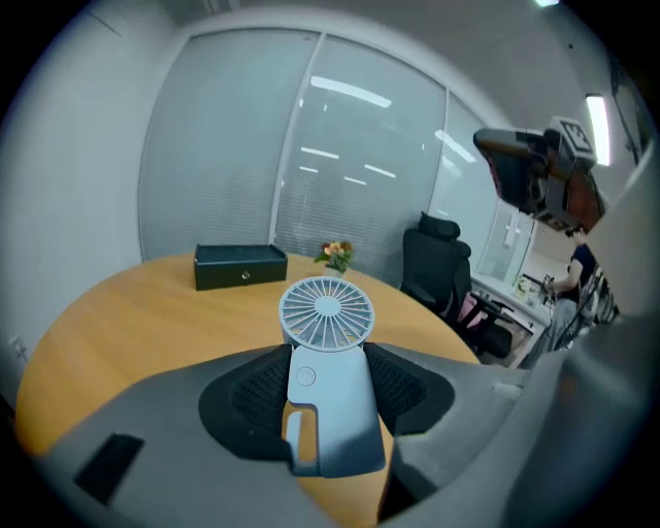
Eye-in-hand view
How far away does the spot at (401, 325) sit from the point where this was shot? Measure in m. 0.351 m.
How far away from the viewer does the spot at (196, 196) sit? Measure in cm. 78.1 cm.
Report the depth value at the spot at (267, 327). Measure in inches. 10.6 in.
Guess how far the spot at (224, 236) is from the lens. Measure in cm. 90.6 cm.
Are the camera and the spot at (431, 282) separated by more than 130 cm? No.
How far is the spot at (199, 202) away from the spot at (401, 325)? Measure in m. 1.236 m.
